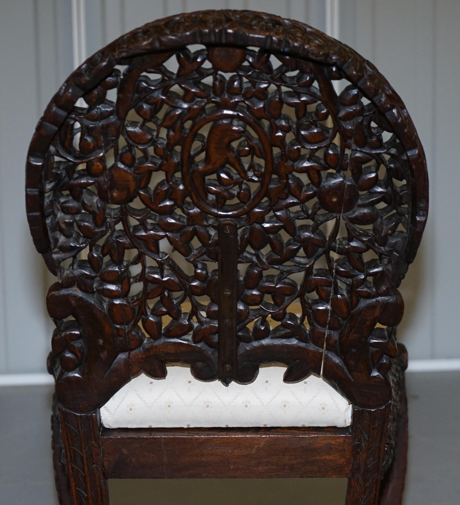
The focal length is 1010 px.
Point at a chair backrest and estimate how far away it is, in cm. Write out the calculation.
Position in the image: (226, 207)
Edges: (32, 235), (426, 180)
Span in pixels = sqrt((426 - 32)^2 + (235 - 180)^2) = 398 px
Physical span: about 50.7 cm
Distance from the camera = focal length * physical span / span in pixels = 1010 * 50.7 / 398 = 128.7 cm
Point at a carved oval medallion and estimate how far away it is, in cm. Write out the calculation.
Position in the image: (226, 163)
Edges: (226, 110), (226, 215)
Span in pixels = 215 - 110 = 105 px
Physical span: about 13.1 cm
Distance from the camera = focal length * physical span / span in pixels = 1010 * 13.1 / 105 = 126.0 cm
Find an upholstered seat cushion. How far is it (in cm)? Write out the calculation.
Position in the image: (225, 402)
Edges: (102, 406), (347, 402)
Span in pixels = sqrt((347 - 102)^2 + (406 - 402)^2) = 245 px
Physical span: about 33.3 cm
Distance from the camera = focal length * physical span / span in pixels = 1010 * 33.3 / 245 = 137.3 cm
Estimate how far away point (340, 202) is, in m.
1.275
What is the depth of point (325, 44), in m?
1.190
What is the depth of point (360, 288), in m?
1.318
